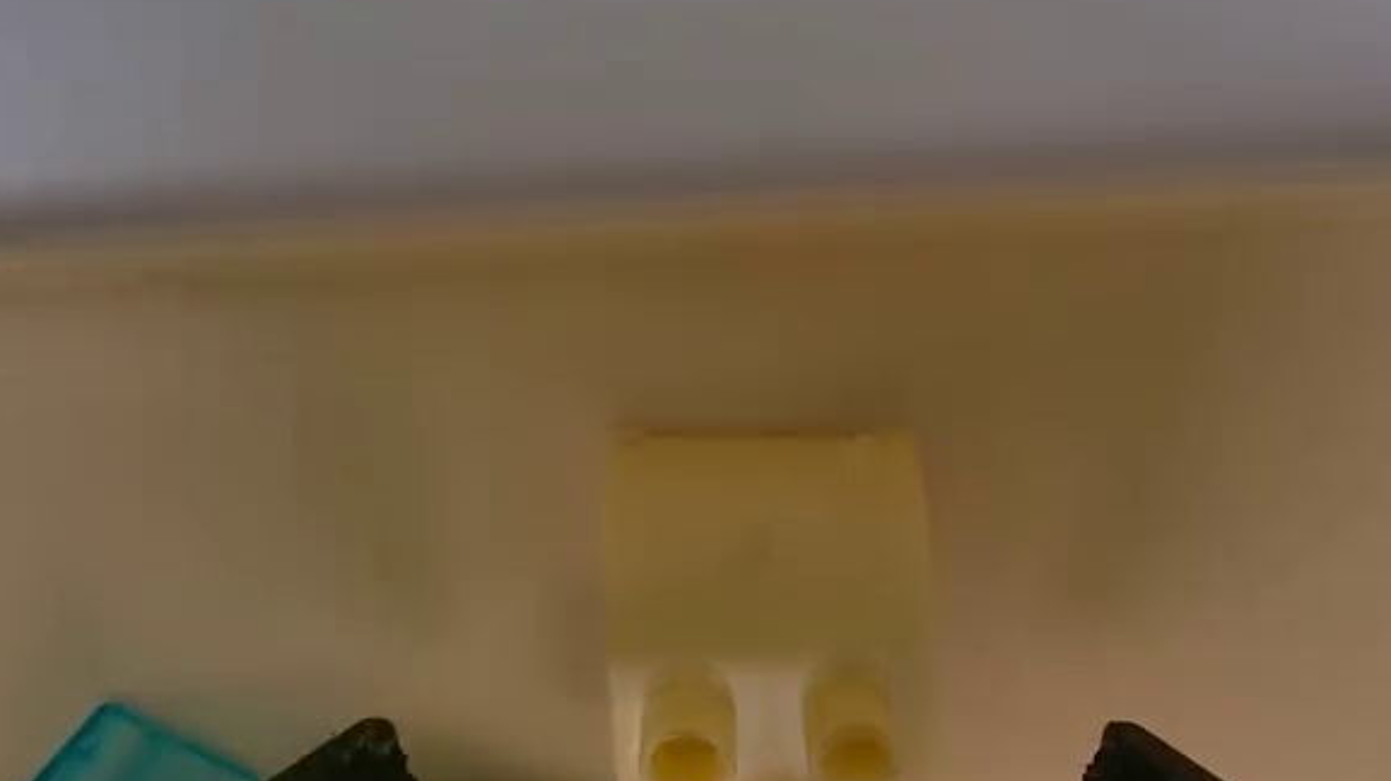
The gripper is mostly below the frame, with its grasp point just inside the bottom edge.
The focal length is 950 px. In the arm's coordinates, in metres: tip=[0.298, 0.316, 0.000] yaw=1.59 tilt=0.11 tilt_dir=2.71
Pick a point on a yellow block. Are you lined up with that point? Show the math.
Yellow block: at (770, 548)
Spot straight below the gripper: (746, 775)
Gap right in the image ≈ 0.002 m
Gap up in the image ≈ 0.022 m
Image right, in the arm's axes = (cos(yaw), sin(yaw)) = (cos(1.59), sin(1.59)) = (-0.019, 1.000)
Image up, in the arm's axes = (-sin(yaw), cos(yaw)) = (-1.000, -0.019)
Move = gap right × image right + gap up × image up = 0.002 × (-0.019, 1.000) + 0.022 × (-1.000, -0.019) = (-0.022, 0.002) m
Goal = tip + move = (0.298, 0.316) + (-0.022, 0.002) = (0.276, 0.318) m
Distance to move = √((-0.022)² + 0.002²) = 0.022 m
Lined up (within 0.02 m)? 0.022 ≥ 0.02, so no
